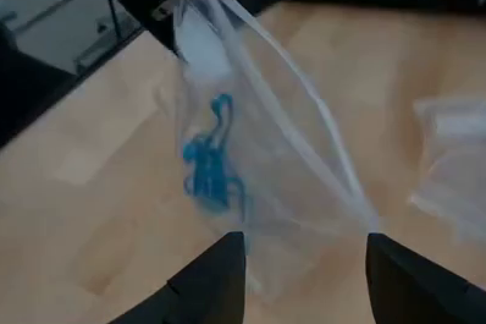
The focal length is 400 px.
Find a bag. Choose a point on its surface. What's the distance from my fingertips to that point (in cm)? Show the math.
Where the fingertips would meet: pixel (303, 251), depth ≈ 10.9 cm
Bag: pixel (303, 214), depth ≈ 29.1 cm
Forward = object depth - fingertip depth = 29.1 - 10.9 = 18.2 cm
Right of the fingertips ≈ 1.8 cm
Down from the fingertips ≈ 0.4 cm
Distance = √(forward² + right² + down²) = √(18.2² + 1.8² + 0.4²) = 18.3 cm
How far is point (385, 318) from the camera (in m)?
0.091
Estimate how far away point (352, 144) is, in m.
0.339
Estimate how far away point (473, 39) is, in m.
0.424
